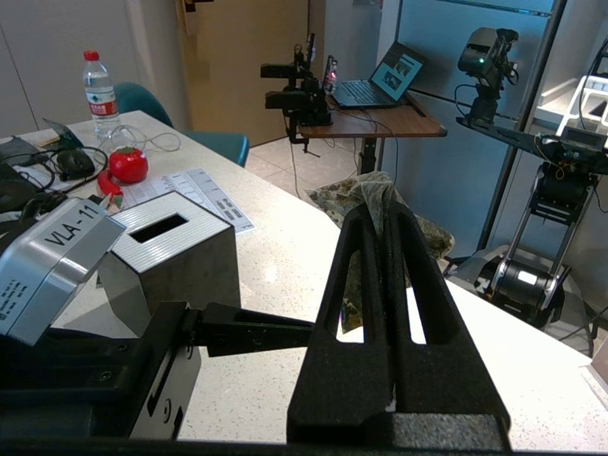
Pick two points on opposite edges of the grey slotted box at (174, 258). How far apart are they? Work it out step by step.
Actual size ≈ 19.4 cm
Endpoints: (100, 281), (235, 240)
Apparent size = √((235 - 100)² + (281 - 240)²) = 141 px
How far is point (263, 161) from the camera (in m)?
2.86
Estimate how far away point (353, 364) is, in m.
0.08
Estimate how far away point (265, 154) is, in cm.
295.2
